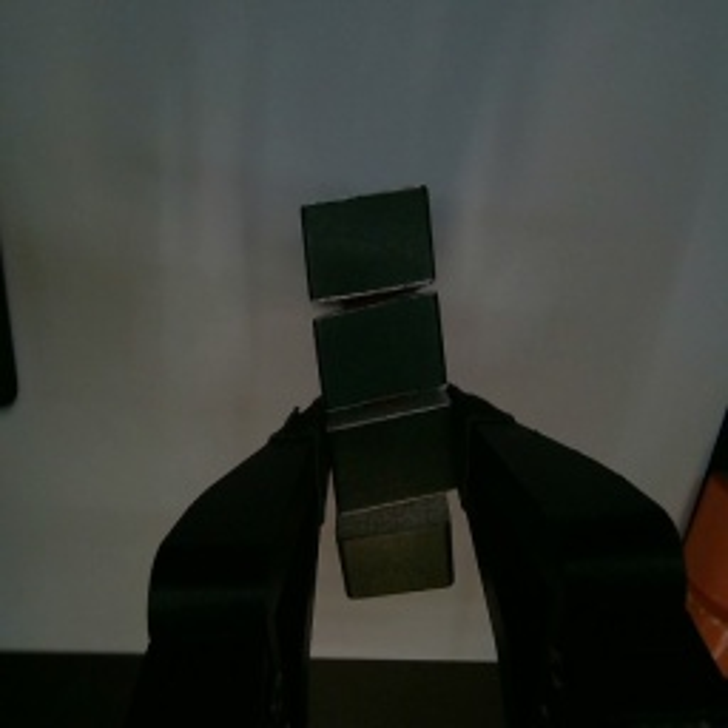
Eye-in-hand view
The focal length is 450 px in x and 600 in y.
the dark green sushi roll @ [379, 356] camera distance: 118 millimetres.
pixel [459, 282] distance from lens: 186 millimetres.
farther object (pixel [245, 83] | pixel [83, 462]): Pixel [83, 462].
